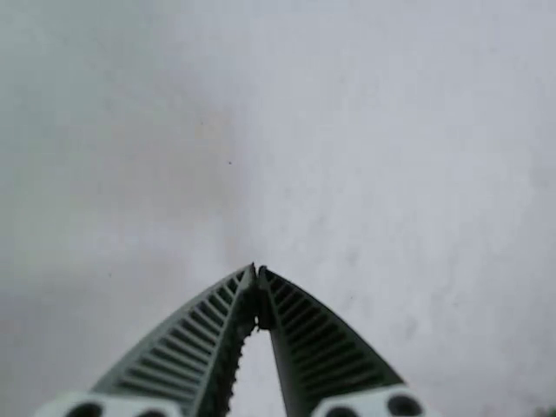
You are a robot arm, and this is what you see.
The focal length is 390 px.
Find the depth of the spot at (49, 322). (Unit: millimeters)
148 millimeters from the camera.
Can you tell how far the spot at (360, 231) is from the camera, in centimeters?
The spot at (360, 231) sits about 15 centimeters away.
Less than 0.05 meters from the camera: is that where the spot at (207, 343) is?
No.
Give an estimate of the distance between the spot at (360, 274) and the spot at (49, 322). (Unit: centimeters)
That's roughly 12 centimeters.
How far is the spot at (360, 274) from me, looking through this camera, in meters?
I'd say 0.15 meters.
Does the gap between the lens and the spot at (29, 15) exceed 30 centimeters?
No.
